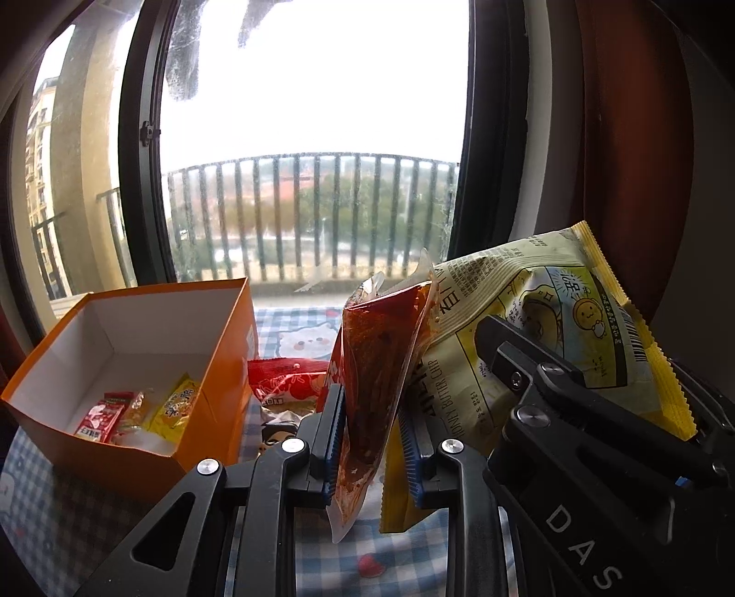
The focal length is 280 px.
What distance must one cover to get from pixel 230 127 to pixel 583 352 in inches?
25.88

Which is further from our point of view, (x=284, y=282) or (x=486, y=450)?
(x=284, y=282)

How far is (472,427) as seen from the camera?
0.104 metres

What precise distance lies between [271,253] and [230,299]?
0.350m

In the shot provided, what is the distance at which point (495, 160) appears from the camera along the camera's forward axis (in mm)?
502

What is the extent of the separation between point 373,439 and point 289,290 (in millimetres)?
621

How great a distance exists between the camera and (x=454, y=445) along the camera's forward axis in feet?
0.242

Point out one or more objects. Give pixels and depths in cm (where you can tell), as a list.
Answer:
- orange box (152, 367): 30.3 cm
- red pouch (376, 367): 9.9 cm
- window (312, 138)

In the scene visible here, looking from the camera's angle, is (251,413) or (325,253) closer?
(251,413)

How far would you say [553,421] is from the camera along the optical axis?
4.8 centimetres

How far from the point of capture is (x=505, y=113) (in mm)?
435

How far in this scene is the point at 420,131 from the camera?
50.5cm

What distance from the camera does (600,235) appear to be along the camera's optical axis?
39.4 centimetres

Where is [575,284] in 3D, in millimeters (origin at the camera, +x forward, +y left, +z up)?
(95, -86, 15)

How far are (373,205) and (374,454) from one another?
1.896ft

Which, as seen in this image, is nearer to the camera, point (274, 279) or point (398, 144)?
point (398, 144)

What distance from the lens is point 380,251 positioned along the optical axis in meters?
0.655

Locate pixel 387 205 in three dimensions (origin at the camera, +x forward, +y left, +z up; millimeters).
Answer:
(594, -38, 256)
